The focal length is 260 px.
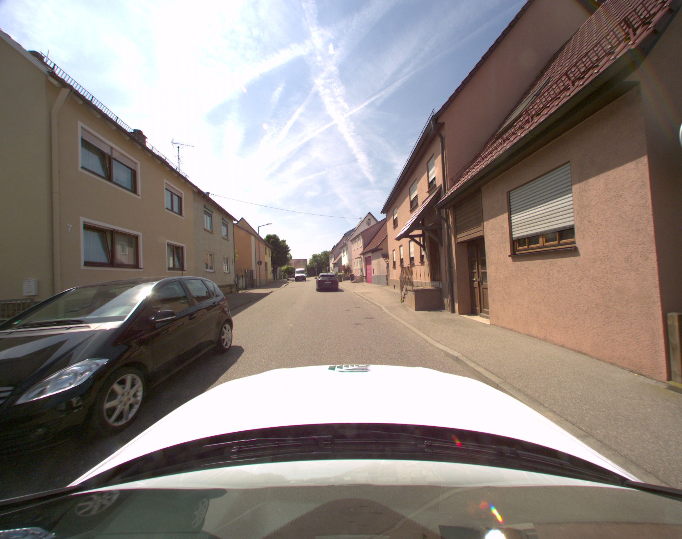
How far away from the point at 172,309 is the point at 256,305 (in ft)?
30.1

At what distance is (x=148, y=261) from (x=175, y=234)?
8.60ft

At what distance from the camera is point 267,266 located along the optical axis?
135 ft

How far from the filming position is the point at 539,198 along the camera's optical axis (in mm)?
4539

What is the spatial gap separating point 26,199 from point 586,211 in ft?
38.9

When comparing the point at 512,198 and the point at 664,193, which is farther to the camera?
the point at 512,198

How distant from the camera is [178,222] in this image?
13.0m

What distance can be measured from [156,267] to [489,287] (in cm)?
1261

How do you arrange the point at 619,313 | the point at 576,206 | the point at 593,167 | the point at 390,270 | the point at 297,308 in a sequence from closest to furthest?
the point at 619,313 → the point at 593,167 → the point at 576,206 → the point at 297,308 → the point at 390,270

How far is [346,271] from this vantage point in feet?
131

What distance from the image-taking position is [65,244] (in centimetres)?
691

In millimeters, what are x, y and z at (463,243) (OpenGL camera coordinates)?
(3660, 745, -7926)

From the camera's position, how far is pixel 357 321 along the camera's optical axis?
7275 mm

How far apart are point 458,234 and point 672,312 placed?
198 inches

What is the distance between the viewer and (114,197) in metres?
8.76

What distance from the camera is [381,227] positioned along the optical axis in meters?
30.9

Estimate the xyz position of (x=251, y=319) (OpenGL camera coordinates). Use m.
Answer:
(-3.14, -1.71, -8.53)

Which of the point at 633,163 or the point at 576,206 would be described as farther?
the point at 576,206

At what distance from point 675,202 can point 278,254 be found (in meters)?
57.7

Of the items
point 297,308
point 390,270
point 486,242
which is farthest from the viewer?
point 390,270

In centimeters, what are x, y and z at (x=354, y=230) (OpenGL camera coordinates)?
(151, 641, -4438)

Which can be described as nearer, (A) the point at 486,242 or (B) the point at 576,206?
(B) the point at 576,206

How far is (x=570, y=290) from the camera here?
3.95 meters
